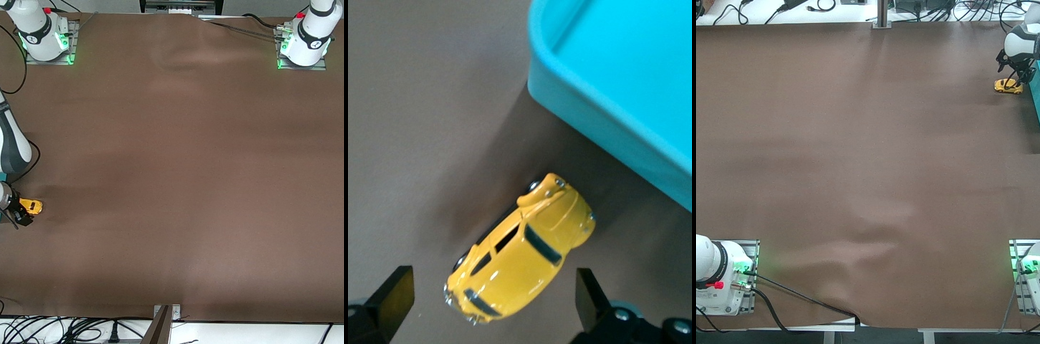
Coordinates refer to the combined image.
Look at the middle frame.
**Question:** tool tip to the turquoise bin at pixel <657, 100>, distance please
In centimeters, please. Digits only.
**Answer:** 15.3

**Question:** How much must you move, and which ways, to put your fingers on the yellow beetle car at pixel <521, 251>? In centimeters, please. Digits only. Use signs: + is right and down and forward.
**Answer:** [1.4, -1.6, -0.4]

